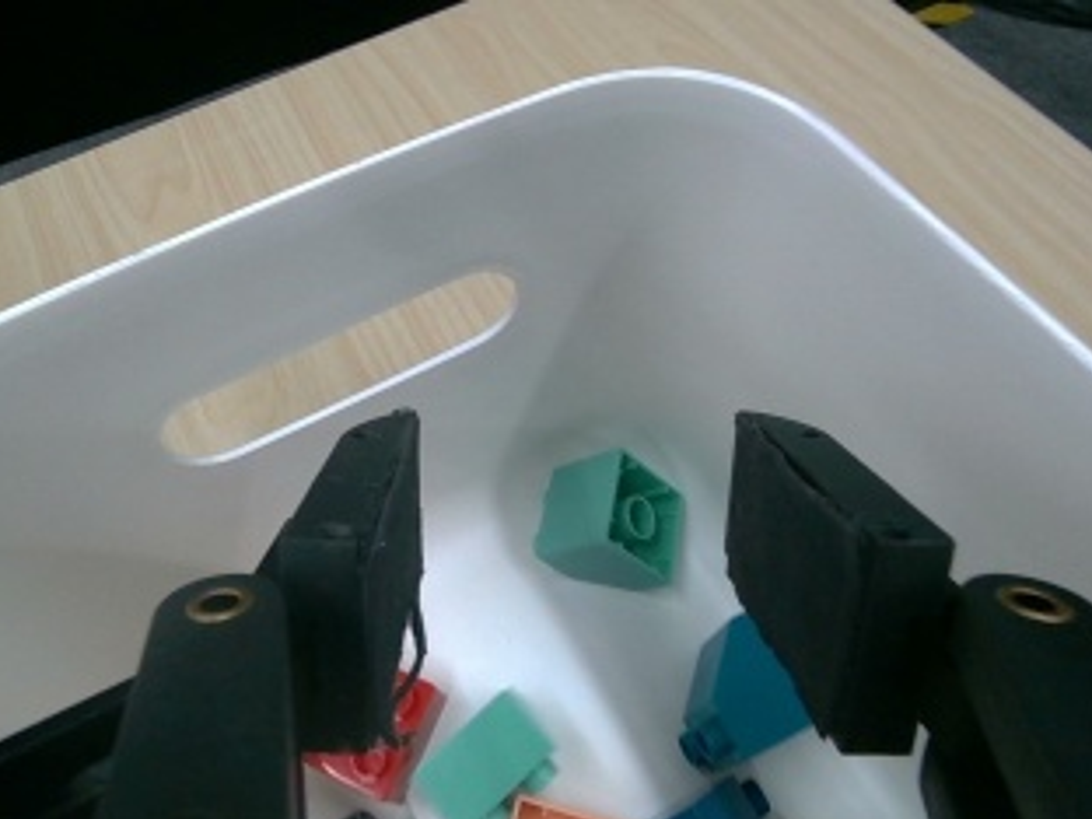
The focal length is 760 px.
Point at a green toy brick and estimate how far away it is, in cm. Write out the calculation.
Location: (610, 505)
Edges: (543, 503), (680, 530)
Apparent size = sqrt((680 - 543)**2 + (530 - 503)**2) = 140 px
Real size ~ 4.3 cm
Depth = focal length * real size / apparent size = 760 * 4.3 / 140 = 23.3 cm
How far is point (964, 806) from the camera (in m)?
0.065
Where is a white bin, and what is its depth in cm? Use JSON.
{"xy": [736, 271], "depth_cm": 16.5}
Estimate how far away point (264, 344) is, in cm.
15.0
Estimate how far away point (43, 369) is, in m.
0.129
